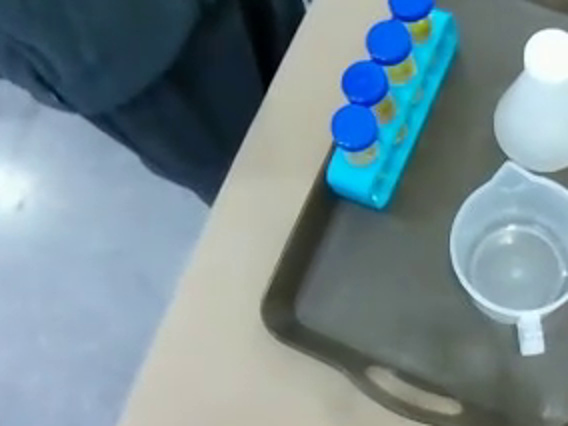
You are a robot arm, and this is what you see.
Seen from the camera, which is farther off, the spot at <31, 371> or the spot at <241, 237>?
Answer:
the spot at <31, 371>
Compute the norm of the vector from the spot at <31, 371> to the spot at <211, 169>.
Answer:
101.7 cm
what depth is the spot at <463, 313> at
Answer:
57.1 cm
Does the spot at <439, 41> sit beyond the 40 cm mark from the camera?
Answer:
yes
the depth at the spot at <269, 193>?
Answer:
65.1 cm
